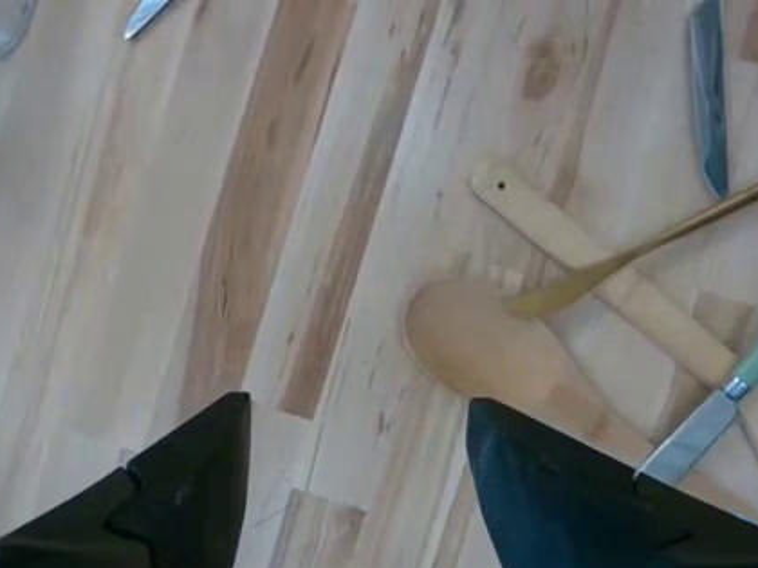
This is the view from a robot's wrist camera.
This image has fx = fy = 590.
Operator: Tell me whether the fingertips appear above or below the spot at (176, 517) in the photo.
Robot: above
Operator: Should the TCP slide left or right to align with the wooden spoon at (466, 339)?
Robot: right
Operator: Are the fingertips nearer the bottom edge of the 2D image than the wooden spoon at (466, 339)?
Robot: yes
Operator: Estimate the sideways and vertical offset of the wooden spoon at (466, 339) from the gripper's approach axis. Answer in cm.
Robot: right by 7.9 / down by 6.0
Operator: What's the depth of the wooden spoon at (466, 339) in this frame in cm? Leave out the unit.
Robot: 32.1
